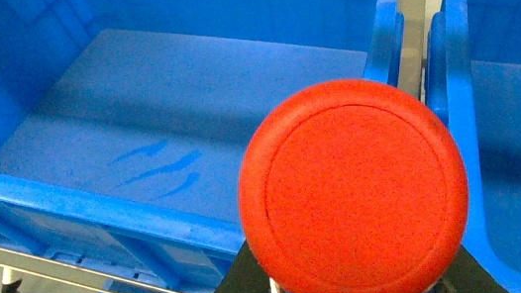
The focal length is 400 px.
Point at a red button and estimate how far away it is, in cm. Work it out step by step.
Location: (354, 179)
Opposite edges: (240, 196), (467, 196)
Span in pixels = 467 - 240 = 227 px
Real span ≈ 3.4 cm
Distance = focal length · real span / span in pixels = 400 · 3.4 / 227 = 6.0 cm
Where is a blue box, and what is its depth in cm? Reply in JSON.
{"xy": [518, 68], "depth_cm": 45.0}
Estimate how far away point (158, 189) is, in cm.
39.5
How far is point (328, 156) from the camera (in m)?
0.060
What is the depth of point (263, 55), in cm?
49.3
